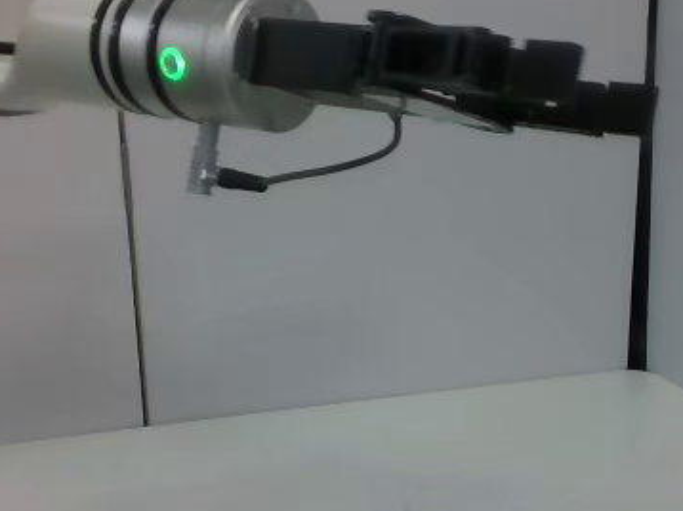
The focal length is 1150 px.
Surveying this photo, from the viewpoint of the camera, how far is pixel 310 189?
855 mm

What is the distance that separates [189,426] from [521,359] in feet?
0.897

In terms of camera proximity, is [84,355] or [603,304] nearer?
[84,355]

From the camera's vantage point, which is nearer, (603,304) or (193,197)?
(193,197)

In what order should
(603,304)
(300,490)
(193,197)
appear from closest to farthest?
1. (300,490)
2. (193,197)
3. (603,304)

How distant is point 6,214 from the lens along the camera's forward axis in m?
0.805

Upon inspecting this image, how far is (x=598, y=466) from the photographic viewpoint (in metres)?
0.762

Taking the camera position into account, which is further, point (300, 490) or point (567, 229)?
point (567, 229)

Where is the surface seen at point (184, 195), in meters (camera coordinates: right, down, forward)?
(-0.110, -0.042, 0.832)

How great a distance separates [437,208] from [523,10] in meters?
0.161

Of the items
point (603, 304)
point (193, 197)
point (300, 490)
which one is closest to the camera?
point (300, 490)

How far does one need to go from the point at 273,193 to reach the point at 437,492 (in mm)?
256

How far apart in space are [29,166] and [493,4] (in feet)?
1.147

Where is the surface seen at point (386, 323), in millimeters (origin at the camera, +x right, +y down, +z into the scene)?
(35, 53, 895)

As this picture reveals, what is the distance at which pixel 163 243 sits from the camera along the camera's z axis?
0.836 m

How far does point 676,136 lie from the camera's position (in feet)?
2.938

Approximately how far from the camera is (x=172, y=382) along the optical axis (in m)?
0.861

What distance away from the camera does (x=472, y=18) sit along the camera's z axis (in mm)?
862

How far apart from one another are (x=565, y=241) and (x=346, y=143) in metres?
0.202

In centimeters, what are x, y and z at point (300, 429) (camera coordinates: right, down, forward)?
(-3.0, 12.8, 84.4)

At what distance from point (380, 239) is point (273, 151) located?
10.6 cm

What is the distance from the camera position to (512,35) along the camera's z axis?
0.874 meters

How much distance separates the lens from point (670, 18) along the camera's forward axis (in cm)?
89.1
